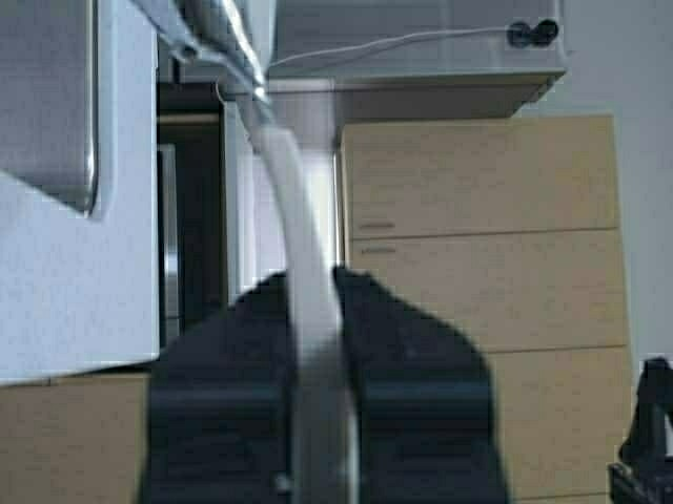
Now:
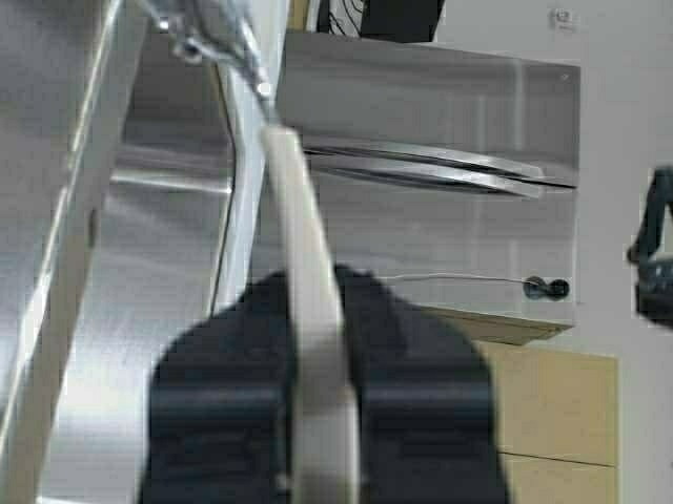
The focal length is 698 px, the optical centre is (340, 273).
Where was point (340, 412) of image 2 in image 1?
moved
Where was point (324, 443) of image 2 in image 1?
moved
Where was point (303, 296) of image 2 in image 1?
moved
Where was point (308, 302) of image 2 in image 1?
moved
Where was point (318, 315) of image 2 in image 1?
moved
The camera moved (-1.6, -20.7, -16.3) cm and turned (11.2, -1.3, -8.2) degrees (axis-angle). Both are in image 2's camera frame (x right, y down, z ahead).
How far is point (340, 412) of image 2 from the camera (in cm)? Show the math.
Match in image 1: it moved, so can't triangulate
Depth by eye ≈ 10.3 cm
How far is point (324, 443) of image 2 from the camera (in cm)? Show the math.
Match in image 1: it moved, so can't triangulate
Depth by eye ≈ 10.5 cm
